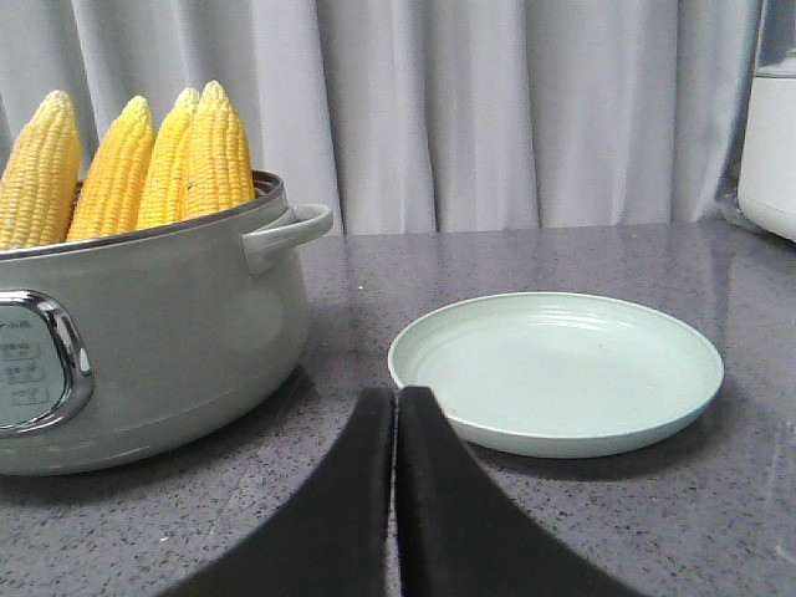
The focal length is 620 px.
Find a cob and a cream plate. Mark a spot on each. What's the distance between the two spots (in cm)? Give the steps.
Cob: at (219, 162), depth: about 41.4 cm
Cream plate: at (535, 373), depth: about 40.4 cm
Offset across the image: about 25.1 cm
Depth offset = 41.4 - 40.4 = 1.0 cm
Straight-line distance = sqrt(offset across the image^2 + depth offset^2) = sqrt(25.1^2 + 1.0^2) = 25.1 cm
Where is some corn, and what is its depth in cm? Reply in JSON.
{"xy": [106, 210], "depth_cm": 43.5}
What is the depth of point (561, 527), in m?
0.281
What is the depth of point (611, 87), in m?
0.720
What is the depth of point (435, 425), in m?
0.099
